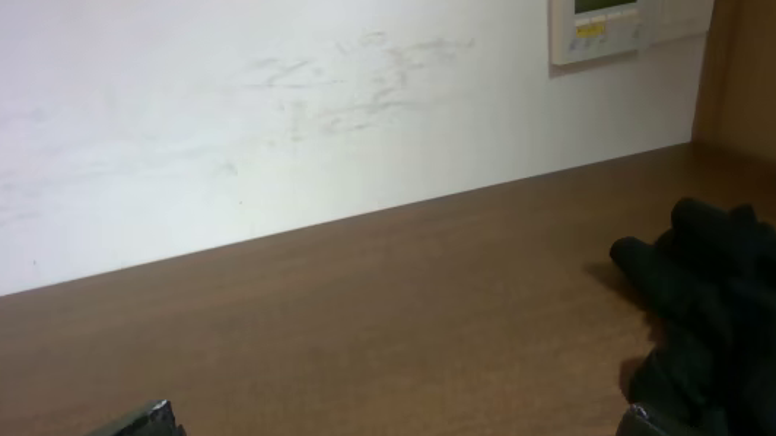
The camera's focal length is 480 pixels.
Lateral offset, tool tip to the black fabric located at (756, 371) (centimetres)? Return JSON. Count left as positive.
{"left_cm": -20.2}
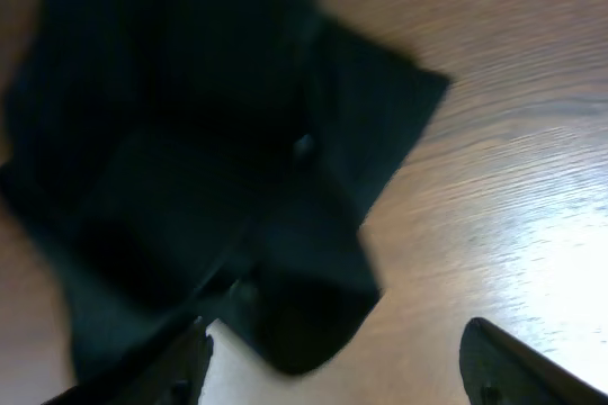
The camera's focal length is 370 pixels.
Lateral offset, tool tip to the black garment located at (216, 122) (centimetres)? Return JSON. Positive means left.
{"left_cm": 6.8}
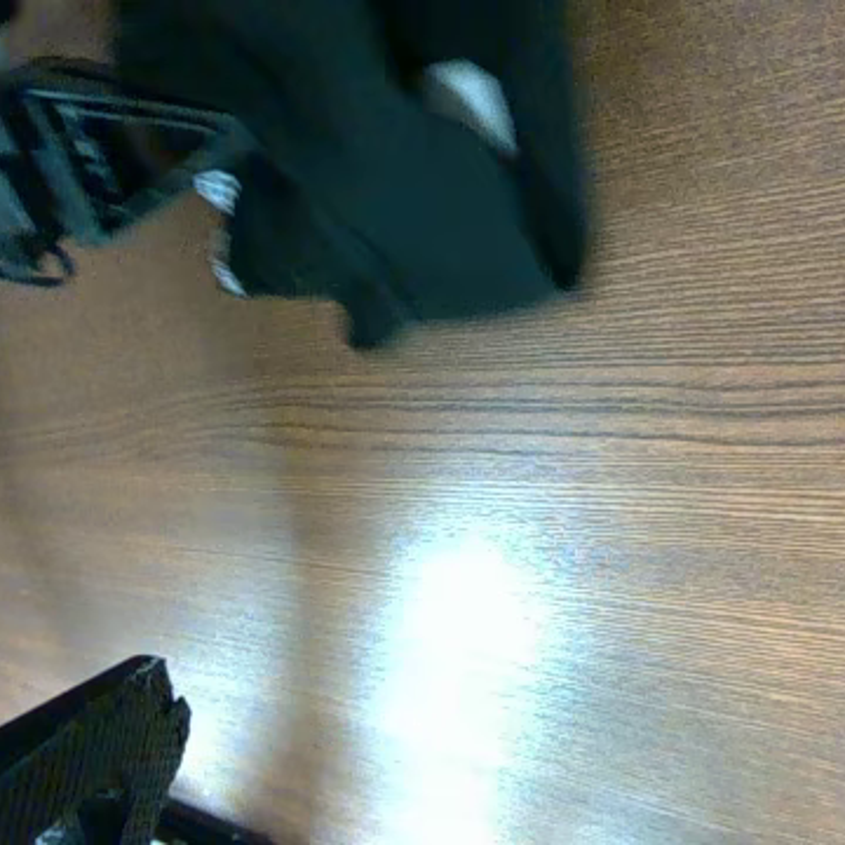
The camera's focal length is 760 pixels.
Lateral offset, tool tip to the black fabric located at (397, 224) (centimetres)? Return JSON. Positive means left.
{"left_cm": 5.2}
